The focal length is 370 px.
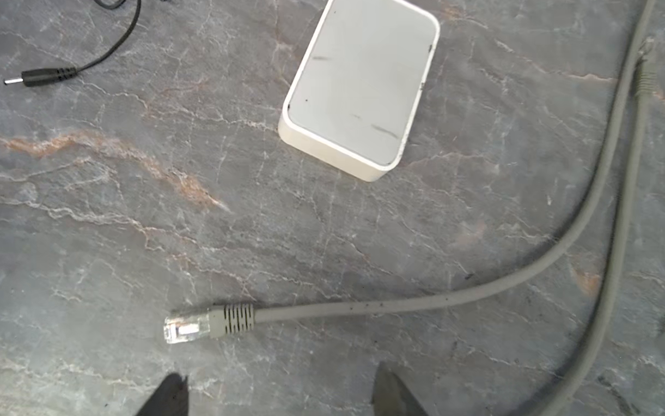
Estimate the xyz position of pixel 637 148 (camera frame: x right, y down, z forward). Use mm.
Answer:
(201, -39, 276)

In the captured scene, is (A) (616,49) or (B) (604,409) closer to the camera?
(B) (604,409)

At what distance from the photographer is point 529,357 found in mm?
229

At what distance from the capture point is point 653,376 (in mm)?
248

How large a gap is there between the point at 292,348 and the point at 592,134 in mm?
239

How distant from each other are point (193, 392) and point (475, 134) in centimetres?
21.6

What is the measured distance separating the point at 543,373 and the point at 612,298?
62 millimetres

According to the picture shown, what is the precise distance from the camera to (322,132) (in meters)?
0.20

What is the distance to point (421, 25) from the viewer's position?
0.23 metres

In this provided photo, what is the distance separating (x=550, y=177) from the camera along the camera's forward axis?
257 mm

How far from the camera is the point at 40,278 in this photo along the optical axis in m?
0.17

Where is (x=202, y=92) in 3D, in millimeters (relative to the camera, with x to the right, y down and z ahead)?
(-77, -64, 204)

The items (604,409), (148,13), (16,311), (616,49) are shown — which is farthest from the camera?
(616,49)

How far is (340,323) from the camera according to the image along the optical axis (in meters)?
0.20

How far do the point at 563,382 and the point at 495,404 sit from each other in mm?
43

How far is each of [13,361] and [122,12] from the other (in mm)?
185

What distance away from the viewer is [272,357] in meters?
0.19

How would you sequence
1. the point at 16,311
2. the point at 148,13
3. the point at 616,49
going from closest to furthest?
1. the point at 16,311
2. the point at 148,13
3. the point at 616,49

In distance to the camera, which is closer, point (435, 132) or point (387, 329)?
point (387, 329)

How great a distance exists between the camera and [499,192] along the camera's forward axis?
0.24 m

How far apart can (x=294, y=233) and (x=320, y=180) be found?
0.03 meters

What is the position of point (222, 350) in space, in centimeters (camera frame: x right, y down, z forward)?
(-5.7, 6.7, 18.4)

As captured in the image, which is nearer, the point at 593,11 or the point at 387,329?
the point at 387,329
